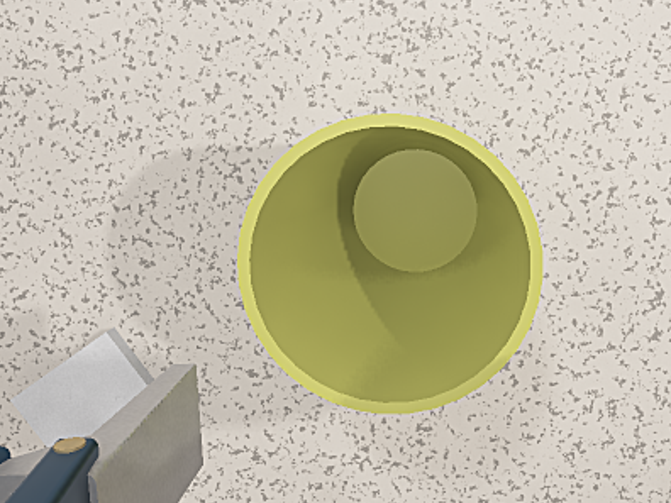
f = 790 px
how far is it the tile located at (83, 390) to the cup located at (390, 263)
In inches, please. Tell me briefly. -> 5.0 inches
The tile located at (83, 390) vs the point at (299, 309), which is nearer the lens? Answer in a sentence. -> I'd say the point at (299, 309).
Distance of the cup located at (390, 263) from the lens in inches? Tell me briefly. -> 11.6 inches, roughly.
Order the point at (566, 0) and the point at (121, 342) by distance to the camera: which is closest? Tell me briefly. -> The point at (566, 0), I think.
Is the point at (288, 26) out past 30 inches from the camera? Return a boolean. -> False
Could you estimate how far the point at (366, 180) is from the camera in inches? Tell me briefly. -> Roughly 11.4 inches.
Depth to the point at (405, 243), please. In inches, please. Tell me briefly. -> Roughly 11.5 inches from the viewpoint.
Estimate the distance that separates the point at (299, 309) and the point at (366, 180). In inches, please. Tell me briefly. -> Roughly 3.3 inches.
